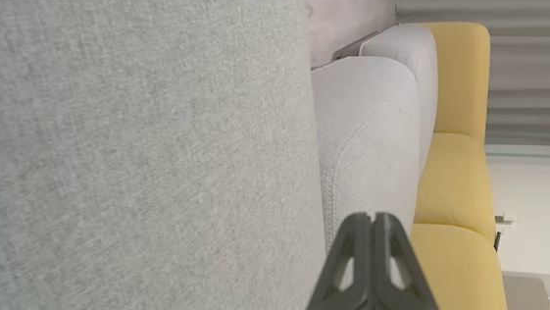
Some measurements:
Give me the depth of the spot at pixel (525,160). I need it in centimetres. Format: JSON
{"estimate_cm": 316.9}
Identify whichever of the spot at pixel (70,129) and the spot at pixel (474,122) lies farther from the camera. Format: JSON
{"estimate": "spot at pixel (474,122)"}
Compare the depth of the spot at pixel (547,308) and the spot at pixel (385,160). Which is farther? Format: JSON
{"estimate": "spot at pixel (547,308)"}
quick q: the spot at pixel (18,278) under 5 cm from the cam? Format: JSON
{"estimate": false}
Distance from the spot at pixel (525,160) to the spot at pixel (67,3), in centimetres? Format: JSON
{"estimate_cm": 353.1}
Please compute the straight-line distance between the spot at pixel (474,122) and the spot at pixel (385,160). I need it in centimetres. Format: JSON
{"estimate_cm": 211.4}
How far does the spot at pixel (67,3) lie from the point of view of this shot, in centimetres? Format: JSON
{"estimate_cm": 15.1}
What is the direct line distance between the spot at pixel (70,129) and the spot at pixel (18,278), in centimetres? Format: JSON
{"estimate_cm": 4.3}
